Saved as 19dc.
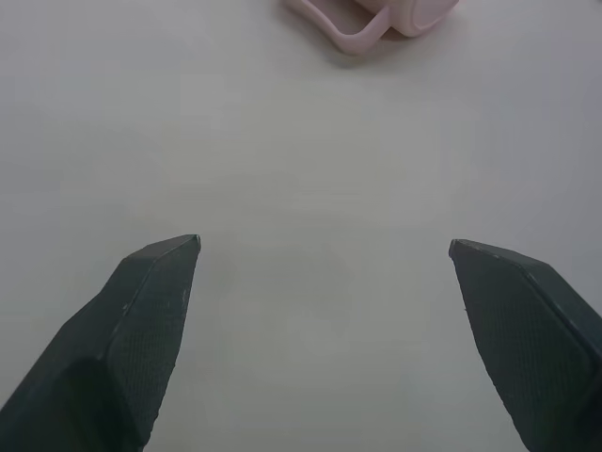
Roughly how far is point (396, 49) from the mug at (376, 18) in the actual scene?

2.1 cm

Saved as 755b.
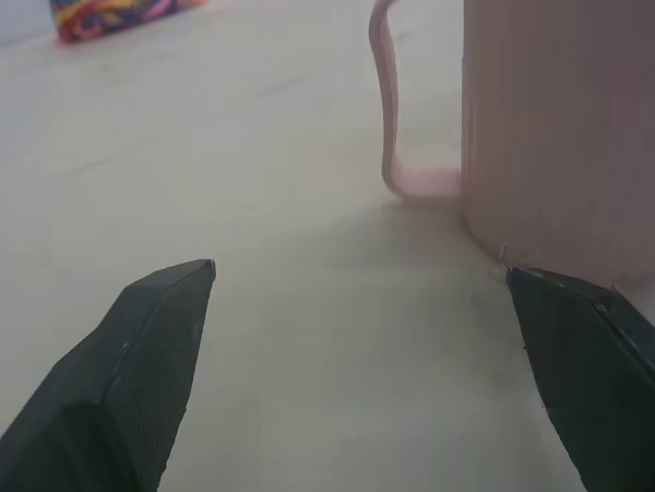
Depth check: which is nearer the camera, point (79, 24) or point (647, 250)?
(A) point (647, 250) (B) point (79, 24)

(A)

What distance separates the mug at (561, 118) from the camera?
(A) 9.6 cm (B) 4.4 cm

(A)

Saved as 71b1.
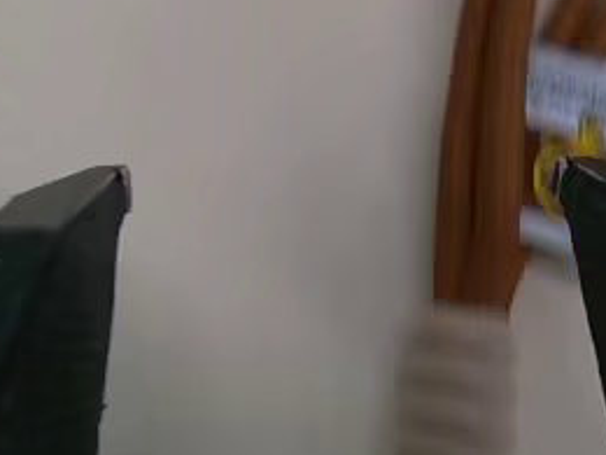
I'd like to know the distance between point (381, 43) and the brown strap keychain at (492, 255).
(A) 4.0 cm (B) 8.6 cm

(A)

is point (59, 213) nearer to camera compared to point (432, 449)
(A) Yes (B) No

(A)

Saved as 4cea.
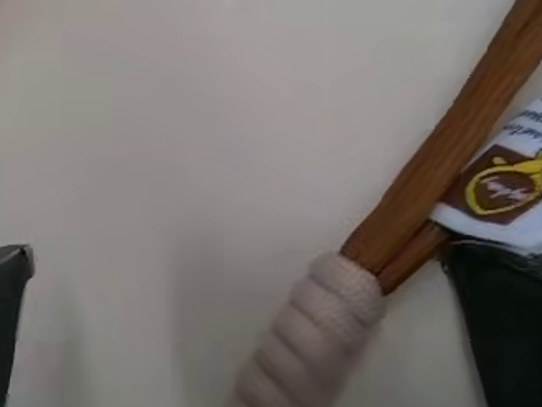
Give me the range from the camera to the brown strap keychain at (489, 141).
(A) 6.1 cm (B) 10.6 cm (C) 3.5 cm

(B)

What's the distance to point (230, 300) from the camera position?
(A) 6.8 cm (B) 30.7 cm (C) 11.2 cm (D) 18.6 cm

(C)

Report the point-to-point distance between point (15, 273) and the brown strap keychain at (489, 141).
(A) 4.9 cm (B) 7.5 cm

(B)

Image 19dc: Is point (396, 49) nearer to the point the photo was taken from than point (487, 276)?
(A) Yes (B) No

(B)

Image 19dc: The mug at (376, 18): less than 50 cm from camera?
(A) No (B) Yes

(B)

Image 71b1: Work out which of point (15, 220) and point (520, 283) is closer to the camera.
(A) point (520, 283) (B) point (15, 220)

(B)

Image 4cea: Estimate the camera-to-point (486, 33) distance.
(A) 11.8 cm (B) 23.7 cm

(A)

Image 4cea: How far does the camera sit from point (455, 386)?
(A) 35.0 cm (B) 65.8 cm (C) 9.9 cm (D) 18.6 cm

(C)

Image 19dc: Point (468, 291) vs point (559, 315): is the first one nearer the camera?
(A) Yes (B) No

(B)

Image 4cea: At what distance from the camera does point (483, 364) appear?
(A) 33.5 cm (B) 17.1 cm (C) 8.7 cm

(C)

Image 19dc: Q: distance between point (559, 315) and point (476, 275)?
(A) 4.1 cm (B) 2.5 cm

(B)

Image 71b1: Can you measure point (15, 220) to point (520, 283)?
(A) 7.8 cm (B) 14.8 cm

(A)

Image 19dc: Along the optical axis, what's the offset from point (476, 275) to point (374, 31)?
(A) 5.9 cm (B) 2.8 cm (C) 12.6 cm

(C)

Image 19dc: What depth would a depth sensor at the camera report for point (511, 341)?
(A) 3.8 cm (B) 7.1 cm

(B)

